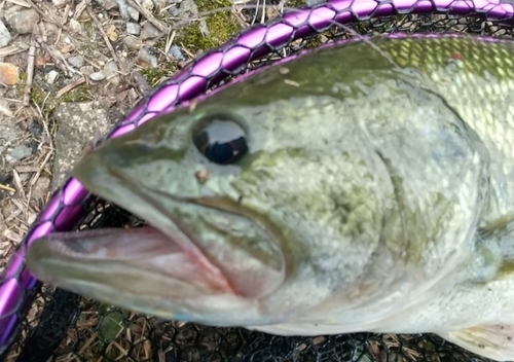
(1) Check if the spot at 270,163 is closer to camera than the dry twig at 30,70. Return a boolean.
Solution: true
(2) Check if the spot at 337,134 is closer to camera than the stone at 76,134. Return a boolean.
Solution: true
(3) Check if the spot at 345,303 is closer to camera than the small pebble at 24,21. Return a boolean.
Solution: true
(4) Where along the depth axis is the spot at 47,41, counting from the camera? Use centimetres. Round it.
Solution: 35
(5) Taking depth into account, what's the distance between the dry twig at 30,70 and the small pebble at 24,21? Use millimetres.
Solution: 18
